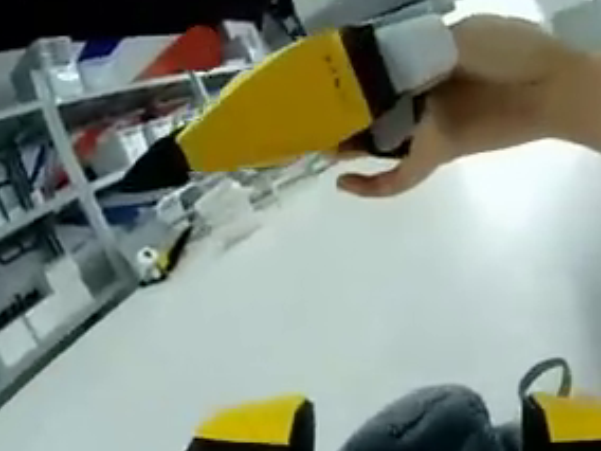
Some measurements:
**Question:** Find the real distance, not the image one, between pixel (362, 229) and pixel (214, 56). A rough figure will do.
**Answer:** 482 centimeters

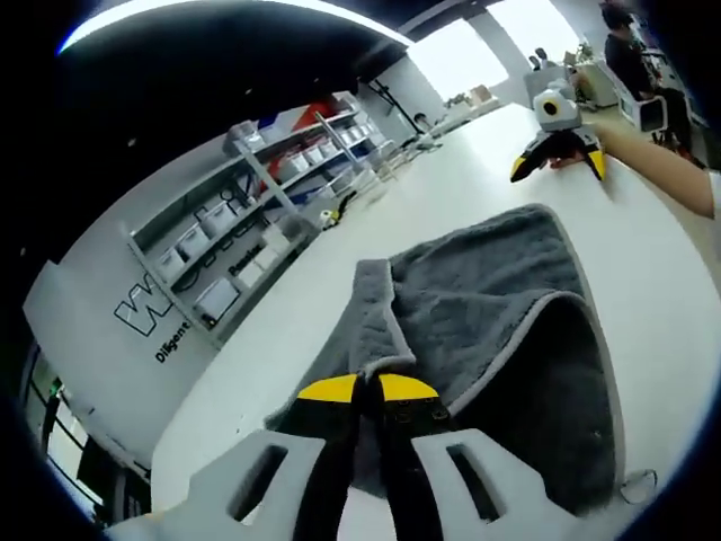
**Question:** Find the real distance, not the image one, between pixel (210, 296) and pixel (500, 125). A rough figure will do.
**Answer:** 243 centimeters

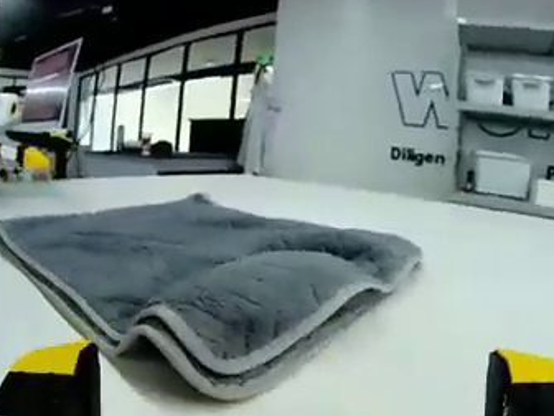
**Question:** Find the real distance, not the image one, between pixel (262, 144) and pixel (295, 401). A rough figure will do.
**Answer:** 287 centimeters

